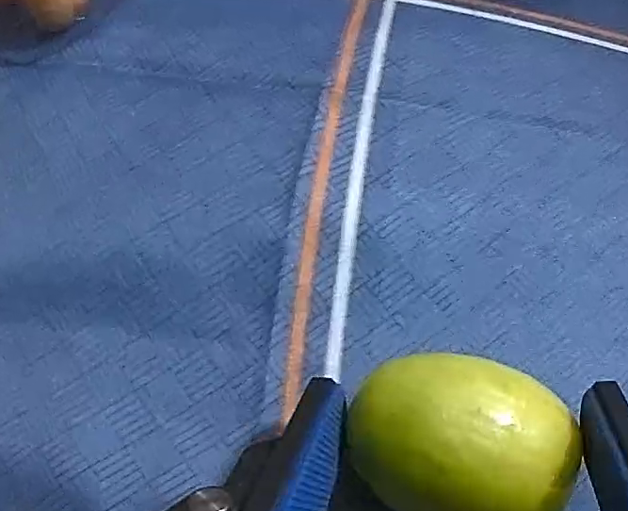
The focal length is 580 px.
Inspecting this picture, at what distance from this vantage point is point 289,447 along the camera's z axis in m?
0.10

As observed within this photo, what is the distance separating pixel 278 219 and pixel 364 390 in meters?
0.06

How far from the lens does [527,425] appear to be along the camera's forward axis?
0.10 m

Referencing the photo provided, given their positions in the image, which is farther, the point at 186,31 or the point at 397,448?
the point at 186,31

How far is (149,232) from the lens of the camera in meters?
0.15

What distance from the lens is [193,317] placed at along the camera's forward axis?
0.476ft

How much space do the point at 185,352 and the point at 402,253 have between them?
6.2 cm

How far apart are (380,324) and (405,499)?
4.9 centimetres

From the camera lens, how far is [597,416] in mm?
96

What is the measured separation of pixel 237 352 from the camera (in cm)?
14.2

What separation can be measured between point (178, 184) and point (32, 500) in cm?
9.4

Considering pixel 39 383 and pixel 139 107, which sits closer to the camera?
pixel 39 383

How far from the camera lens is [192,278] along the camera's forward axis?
14.9cm

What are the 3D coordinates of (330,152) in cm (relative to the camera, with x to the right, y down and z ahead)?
(0.4, -2.9, 16.3)

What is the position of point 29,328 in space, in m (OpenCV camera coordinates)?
(-0.078, 0.020, 0.143)

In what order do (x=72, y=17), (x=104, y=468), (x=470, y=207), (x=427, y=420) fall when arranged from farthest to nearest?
(x=72, y=17), (x=470, y=207), (x=104, y=468), (x=427, y=420)

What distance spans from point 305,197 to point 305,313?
32 millimetres

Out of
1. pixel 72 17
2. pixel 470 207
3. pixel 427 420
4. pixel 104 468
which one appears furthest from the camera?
pixel 72 17

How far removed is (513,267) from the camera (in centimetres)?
14.9

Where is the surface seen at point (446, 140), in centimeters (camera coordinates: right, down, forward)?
(3.9, -3.4, 16.5)

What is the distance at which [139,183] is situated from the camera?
0.524ft

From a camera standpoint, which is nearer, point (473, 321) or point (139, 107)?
point (473, 321)

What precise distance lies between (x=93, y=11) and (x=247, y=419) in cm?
15.1
